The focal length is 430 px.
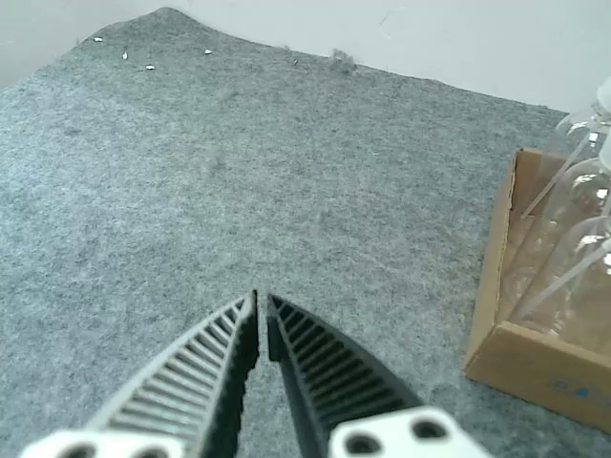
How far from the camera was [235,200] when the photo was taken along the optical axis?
35.0cm

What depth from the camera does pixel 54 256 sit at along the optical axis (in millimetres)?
308

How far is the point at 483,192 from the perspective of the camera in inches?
14.63

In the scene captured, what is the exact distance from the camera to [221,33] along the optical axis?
571mm

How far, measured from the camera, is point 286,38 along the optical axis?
58.2 centimetres

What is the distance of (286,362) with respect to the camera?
109 millimetres

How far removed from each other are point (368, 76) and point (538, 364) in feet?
1.266

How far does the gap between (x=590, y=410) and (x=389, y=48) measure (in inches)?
17.49

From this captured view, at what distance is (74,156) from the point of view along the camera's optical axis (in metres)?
0.385

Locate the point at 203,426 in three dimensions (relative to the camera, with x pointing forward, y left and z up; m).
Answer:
(0.081, 0.019, -0.036)

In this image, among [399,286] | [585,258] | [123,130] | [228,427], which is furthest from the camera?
[123,130]

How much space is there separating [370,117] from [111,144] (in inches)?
10.07

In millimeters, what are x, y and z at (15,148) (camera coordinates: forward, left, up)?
(392, 262, 78)

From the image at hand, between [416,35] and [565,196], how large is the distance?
327 millimetres

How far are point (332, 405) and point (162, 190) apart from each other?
0.305m

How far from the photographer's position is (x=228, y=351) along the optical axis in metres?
0.102

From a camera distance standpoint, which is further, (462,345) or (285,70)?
(285,70)

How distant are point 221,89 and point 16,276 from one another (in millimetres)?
283

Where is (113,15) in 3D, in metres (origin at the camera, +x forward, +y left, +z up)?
(0.623, 0.275, 0.316)

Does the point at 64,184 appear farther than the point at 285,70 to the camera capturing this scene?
No

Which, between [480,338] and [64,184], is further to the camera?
[64,184]

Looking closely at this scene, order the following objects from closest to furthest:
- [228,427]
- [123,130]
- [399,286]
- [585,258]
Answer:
[228,427], [585,258], [399,286], [123,130]

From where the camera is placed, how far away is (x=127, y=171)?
0.373m
